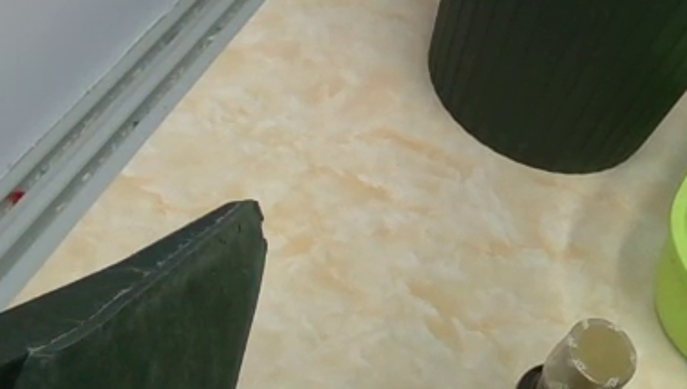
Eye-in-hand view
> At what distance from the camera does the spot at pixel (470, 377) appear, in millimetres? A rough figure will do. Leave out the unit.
440
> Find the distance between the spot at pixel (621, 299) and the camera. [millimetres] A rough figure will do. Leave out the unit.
485
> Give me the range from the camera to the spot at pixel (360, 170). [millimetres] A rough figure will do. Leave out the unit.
517
